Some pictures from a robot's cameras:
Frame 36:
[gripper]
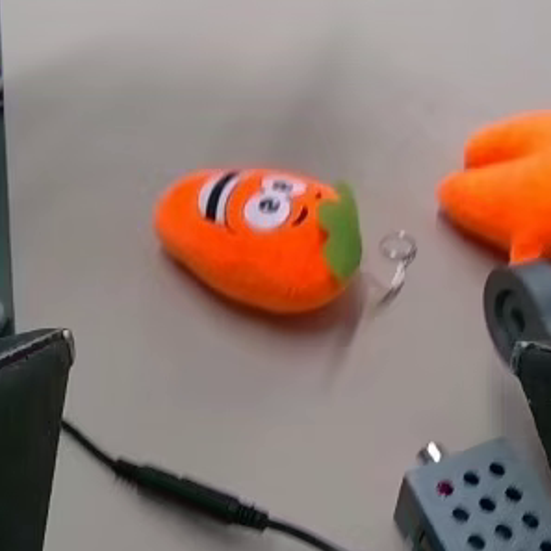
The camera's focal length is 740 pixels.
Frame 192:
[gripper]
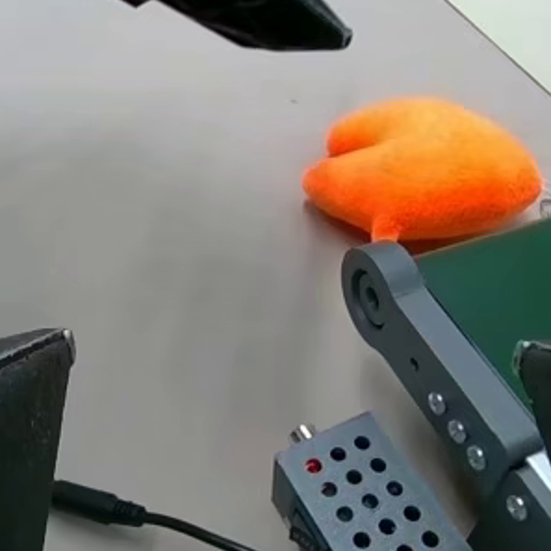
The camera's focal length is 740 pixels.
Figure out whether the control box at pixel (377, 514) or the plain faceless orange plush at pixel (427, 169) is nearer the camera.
The control box.

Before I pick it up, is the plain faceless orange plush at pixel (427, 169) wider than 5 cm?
Yes.

